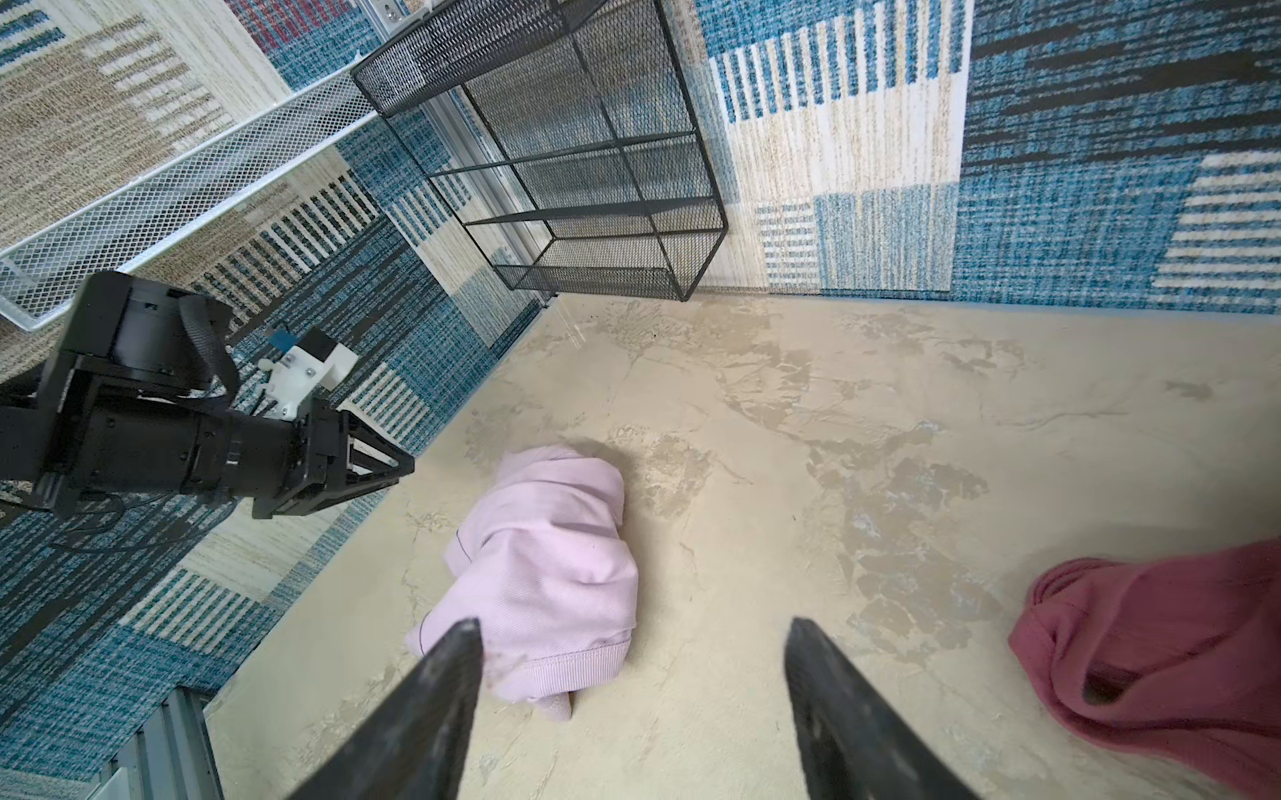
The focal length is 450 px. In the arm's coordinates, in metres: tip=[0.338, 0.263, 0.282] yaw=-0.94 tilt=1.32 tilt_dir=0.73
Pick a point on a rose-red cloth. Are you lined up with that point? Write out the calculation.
Rose-red cloth: pixel (1163, 645)
Going straight down, the gripper lands: below the image
Error right in the image ≈ 0.196 m
Error up in the image ≈ 0.050 m
Image right, in the arm's axes = (cos(yaw), sin(yaw)) = (cos(-0.94), sin(-0.94)) = (0.590, -0.808)
Image up, in the arm's axes = (-sin(yaw), cos(yaw)) = (0.808, 0.590)
Move = error right × image right + error up × image up = 0.196 × (0.590, -0.808) + 0.050 × (0.808, 0.590) = (0.156, -0.129) m
Target = tip + move = (0.338, 0.263) + (0.156, -0.129) = (0.494, 0.134) m
Length of the move = √(0.156² + (-0.129)²) = 0.202 m
Lined up (within 0.02 m)? 0.202 ≥ 0.02, so no
